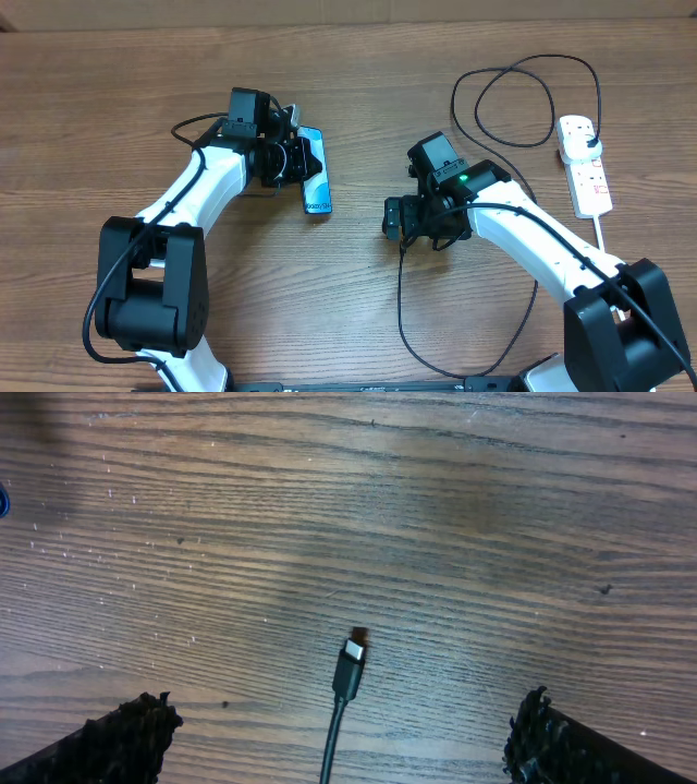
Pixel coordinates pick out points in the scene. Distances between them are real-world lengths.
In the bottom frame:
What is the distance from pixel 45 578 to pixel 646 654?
0.277m

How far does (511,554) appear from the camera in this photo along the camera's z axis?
0.127 meters

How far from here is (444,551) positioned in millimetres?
133

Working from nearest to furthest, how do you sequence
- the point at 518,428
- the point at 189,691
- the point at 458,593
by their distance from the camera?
the point at 518,428
the point at 458,593
the point at 189,691

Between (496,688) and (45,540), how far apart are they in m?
0.228

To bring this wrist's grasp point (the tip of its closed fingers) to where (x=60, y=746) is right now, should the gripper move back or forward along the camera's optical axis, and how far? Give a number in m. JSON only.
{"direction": "back", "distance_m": 0.032}

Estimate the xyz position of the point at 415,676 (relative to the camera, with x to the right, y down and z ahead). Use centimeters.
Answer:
(3.0, 3.8, 15.1)

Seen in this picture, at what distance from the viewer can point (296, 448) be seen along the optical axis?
13.4 cm

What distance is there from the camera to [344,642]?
0.154m

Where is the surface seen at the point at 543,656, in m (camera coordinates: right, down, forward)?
(0.077, 0.027, 0.136)

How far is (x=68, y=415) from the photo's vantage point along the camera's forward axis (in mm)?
153

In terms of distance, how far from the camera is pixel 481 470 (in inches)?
4.76

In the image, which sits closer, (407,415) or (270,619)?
(407,415)

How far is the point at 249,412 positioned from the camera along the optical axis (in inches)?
5.27

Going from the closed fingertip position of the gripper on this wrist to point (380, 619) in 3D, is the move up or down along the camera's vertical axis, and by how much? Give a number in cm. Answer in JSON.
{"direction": "up", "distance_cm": 2.1}

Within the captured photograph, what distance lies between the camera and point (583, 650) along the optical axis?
13.1 cm

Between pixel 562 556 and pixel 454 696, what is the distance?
0.229ft

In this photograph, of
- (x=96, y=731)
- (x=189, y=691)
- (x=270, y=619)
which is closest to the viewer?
(x=96, y=731)

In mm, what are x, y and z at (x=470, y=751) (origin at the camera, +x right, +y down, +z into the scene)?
(56, 73, 156)

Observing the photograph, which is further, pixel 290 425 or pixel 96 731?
pixel 290 425

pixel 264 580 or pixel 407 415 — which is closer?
pixel 407 415

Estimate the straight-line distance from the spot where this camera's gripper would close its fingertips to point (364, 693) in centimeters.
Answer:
6.7

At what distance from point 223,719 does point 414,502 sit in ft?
0.482

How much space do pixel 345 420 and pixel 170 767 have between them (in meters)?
0.215

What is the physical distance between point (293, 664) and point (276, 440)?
97 millimetres

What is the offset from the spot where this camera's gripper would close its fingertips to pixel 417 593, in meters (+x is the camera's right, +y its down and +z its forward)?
(0.029, -0.032, 0.045)

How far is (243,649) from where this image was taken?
169 millimetres
